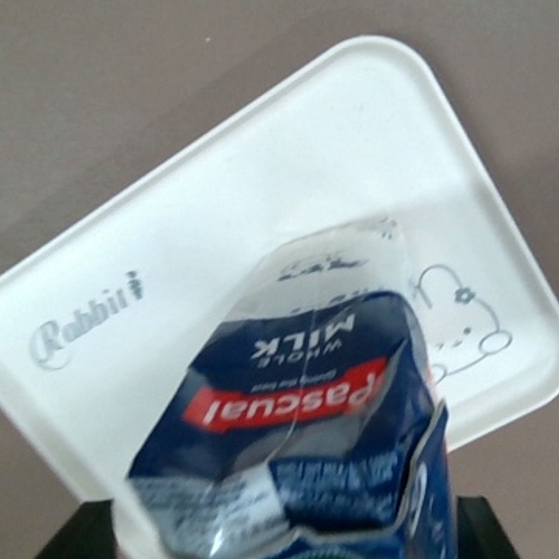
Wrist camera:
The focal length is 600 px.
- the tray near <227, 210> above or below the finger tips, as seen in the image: above
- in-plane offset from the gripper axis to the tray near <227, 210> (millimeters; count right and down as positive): [-38, -84]
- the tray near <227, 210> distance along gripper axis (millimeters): 159
